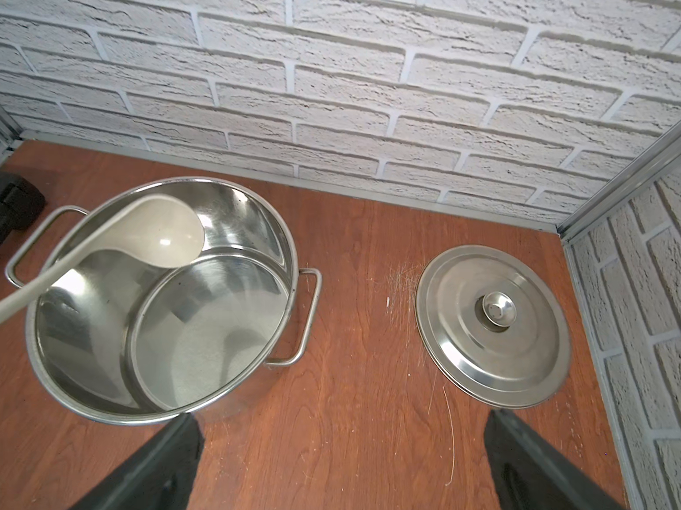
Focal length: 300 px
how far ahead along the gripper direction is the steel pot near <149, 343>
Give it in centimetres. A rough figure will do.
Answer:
27 centimetres
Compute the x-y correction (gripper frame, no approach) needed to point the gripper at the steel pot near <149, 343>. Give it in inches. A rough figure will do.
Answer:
left by 11 inches; down by 8 inches
